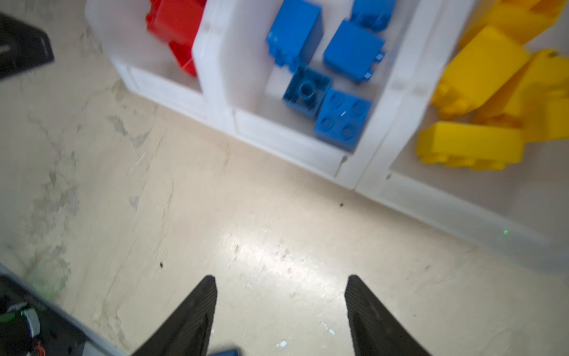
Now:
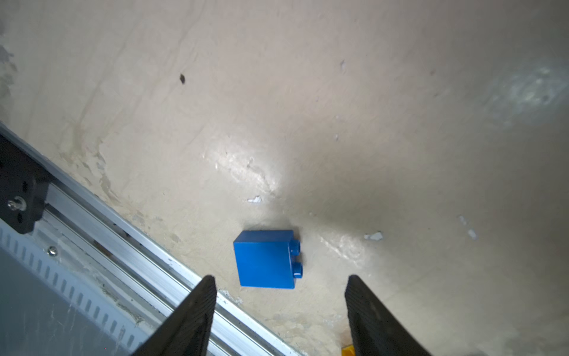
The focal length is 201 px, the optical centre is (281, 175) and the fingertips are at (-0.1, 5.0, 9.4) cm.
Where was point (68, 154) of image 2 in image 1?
[98, 320]
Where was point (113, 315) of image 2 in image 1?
out of view
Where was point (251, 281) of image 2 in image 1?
out of view
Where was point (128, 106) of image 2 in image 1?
[133, 284]
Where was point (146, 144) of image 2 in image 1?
[144, 306]
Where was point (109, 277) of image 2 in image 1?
out of view
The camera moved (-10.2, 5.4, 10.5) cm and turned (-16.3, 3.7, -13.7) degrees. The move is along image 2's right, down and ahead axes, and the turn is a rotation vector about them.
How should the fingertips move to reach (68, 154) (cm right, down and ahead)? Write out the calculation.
Same point in image 1: (98, 320)
Lens distortion: small, but non-square pixels can throw off triangulation
Depth by eye ~ 17.2 cm
Right of the camera = (x - centre x) * depth / focal length = (68 - 281) * 17.2 / 201 = -18.2 cm
Down from the camera = (y - centre y) * depth / focal length = (154 - 175) * 17.2 / 201 = -1.8 cm
From the fingertips = (right, down, depth) - fingertips = (-18.2, -1.8, 17.2) - (-0.1, 5.0, 9.4) = (-18.1, -6.8, 7.8) cm
Would the fingertips close on that exact spot? no
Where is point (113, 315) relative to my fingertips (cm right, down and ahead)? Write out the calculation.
Same point in image 1: out of view, so can't triangulate
Depth by eye ~ 19.7 cm
Right of the camera ~ -16.6 cm
Down from the camera ~ 12.9 cm
From the fingertips = (right, down, depth) - fingertips = (-16.6, 12.9, 19.7) - (-0.1, 5.0, 9.4) = (-16.5, 7.9, 10.3) cm
Would the fingertips close on that exact spot? no
